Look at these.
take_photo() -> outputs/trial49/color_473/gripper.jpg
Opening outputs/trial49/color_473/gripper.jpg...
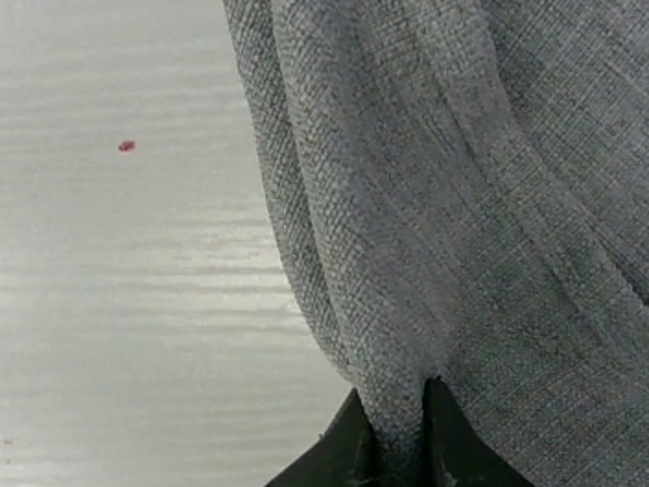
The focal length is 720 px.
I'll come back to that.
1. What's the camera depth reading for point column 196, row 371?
162 millimetres
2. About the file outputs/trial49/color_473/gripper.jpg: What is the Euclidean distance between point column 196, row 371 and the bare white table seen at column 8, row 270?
49 millimetres
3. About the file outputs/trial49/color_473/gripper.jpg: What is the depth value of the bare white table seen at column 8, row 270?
171 millimetres
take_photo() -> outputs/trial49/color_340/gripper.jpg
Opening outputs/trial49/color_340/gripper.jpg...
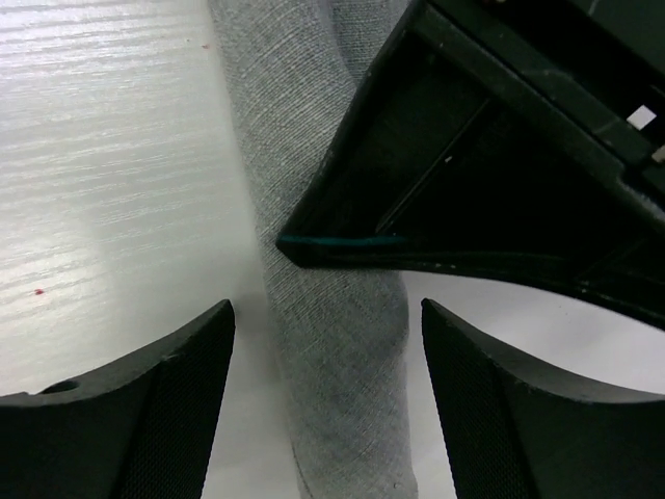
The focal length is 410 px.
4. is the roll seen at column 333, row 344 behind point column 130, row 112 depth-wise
Yep
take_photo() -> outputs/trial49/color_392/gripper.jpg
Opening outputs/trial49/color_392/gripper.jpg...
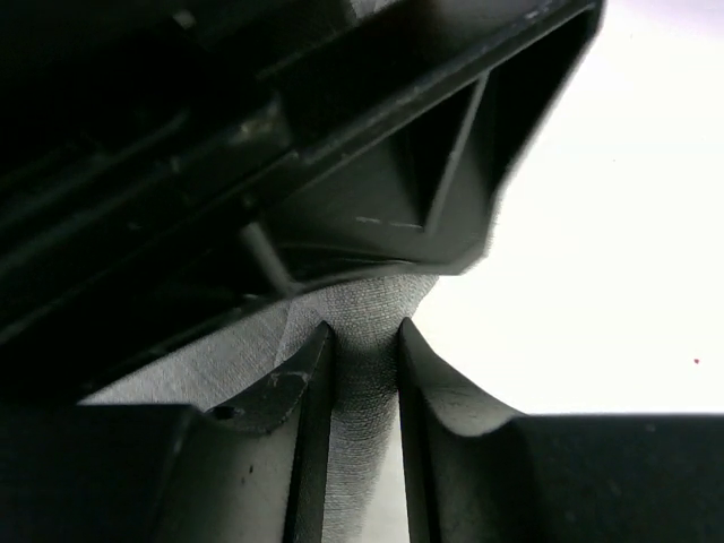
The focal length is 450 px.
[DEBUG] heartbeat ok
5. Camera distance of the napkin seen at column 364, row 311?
138 millimetres
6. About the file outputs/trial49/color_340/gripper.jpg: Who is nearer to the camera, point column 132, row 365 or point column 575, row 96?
Point column 575, row 96
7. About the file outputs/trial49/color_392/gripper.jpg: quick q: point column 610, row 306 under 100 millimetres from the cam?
Nope
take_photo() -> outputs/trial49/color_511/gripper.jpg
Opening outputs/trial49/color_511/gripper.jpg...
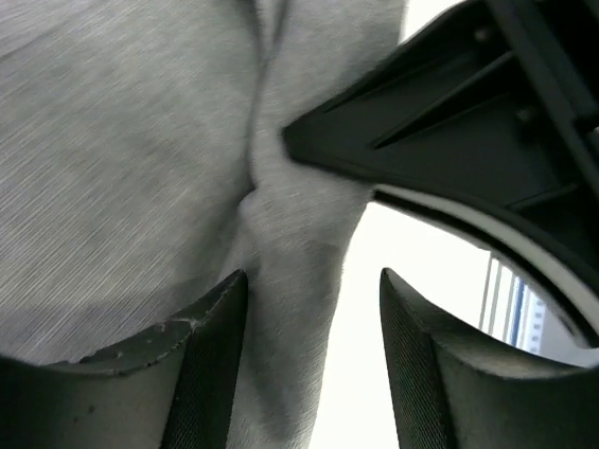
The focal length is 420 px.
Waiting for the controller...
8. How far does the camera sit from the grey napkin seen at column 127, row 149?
128 millimetres
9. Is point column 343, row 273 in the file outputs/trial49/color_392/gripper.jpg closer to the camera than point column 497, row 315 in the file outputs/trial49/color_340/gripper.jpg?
Yep
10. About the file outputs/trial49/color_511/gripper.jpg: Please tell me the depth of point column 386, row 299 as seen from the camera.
131 millimetres
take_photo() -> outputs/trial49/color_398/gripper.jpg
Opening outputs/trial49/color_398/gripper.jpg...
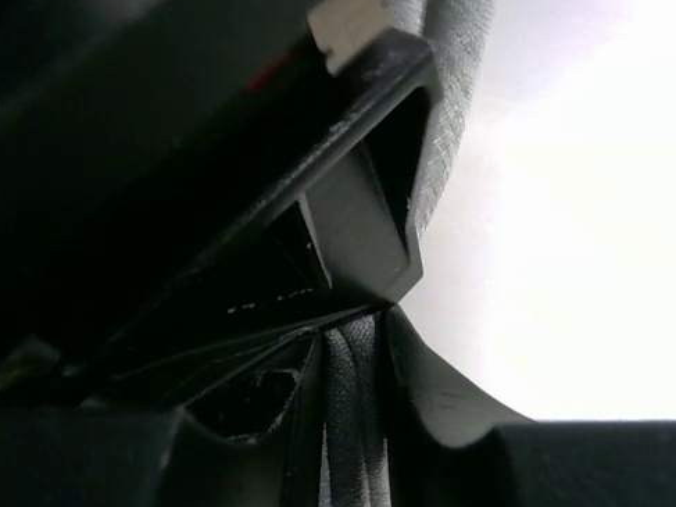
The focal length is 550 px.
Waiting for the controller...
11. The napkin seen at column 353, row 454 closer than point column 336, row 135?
Nope
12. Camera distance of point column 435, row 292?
146 millimetres
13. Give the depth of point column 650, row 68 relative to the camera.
125 millimetres
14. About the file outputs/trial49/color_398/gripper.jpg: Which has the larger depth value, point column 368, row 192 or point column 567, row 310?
Point column 567, row 310
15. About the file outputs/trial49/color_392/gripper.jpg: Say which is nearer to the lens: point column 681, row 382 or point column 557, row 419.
Point column 557, row 419
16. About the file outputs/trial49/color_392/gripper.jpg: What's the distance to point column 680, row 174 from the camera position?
161 millimetres
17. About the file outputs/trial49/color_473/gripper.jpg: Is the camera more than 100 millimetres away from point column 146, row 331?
Yep
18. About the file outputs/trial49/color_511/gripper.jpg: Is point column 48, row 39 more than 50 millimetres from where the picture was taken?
Yep
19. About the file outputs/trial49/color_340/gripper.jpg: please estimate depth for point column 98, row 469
64 millimetres
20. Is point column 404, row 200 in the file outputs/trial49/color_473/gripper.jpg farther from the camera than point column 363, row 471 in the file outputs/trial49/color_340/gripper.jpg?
Nope
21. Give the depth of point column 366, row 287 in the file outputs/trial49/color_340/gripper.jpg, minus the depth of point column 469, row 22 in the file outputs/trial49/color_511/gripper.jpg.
25 millimetres
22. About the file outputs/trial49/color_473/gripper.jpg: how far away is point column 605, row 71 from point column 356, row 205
50 millimetres
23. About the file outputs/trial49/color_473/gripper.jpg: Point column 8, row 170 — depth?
166 millimetres
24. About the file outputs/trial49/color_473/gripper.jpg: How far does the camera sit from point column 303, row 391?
156 millimetres
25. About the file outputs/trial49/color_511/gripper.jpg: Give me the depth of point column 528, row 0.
109 millimetres
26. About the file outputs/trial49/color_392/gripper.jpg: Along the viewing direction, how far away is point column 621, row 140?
161 millimetres
